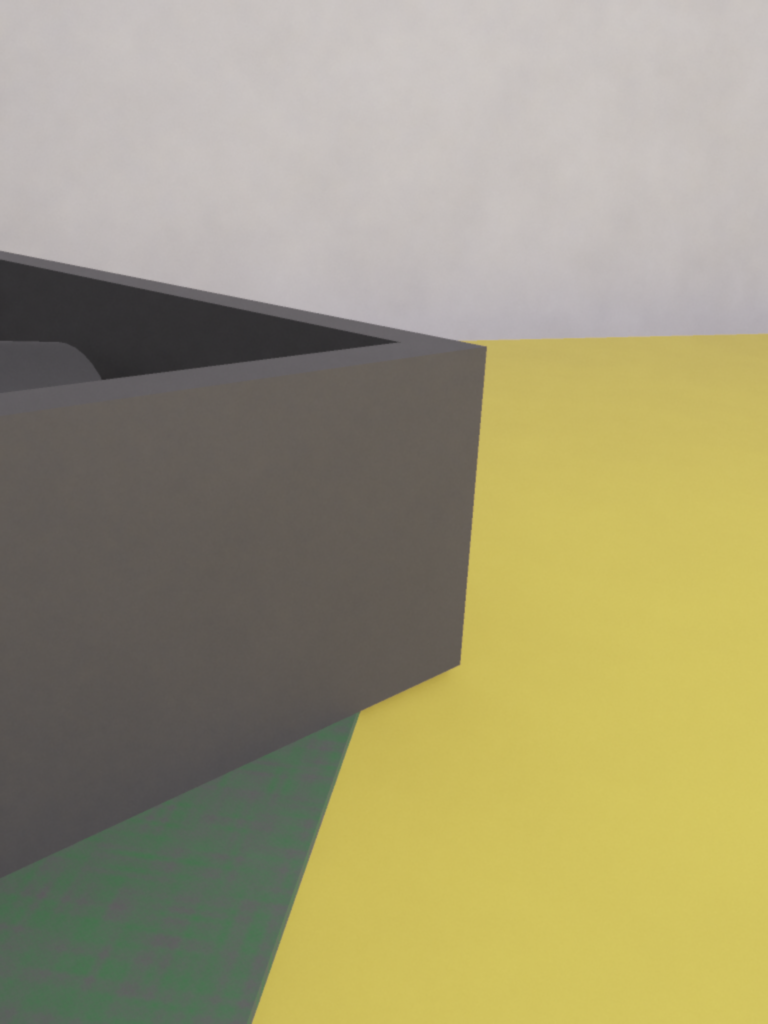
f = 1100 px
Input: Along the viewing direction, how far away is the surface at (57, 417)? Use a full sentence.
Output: The depth of the surface at (57, 417) is 0.162 m.
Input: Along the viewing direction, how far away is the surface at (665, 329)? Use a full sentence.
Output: The depth of the surface at (665, 329) is 0.883 m.
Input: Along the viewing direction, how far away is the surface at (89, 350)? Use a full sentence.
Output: The depth of the surface at (89, 350) is 0.315 m.
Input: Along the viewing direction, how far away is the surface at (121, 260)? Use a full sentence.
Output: The depth of the surface at (121, 260) is 0.687 m.
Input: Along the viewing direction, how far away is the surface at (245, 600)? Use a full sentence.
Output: The depth of the surface at (245, 600) is 0.200 m.
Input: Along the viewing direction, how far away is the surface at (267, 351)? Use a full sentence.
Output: The depth of the surface at (267, 351) is 0.263 m.
